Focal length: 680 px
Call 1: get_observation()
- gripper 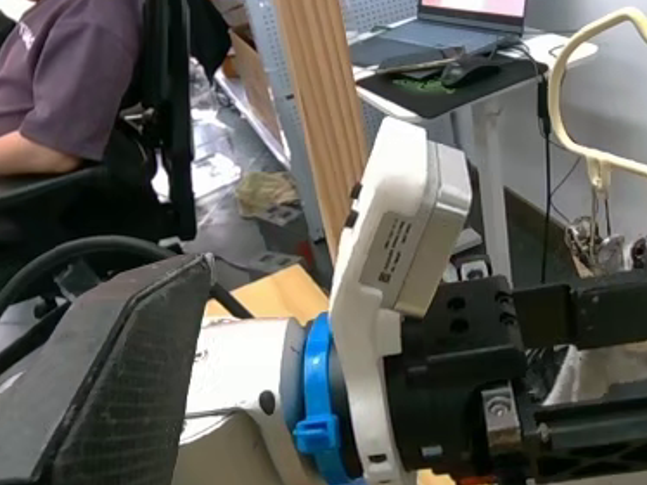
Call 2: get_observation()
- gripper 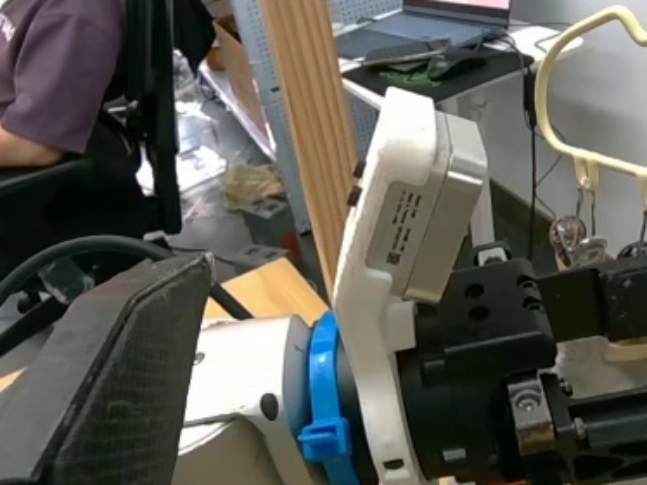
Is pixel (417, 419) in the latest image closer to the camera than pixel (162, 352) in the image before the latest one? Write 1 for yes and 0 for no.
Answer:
0
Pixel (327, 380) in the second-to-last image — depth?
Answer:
About 205 millimetres.
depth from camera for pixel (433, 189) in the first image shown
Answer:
About 158 millimetres.
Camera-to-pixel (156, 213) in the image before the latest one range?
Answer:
About 1441 millimetres.
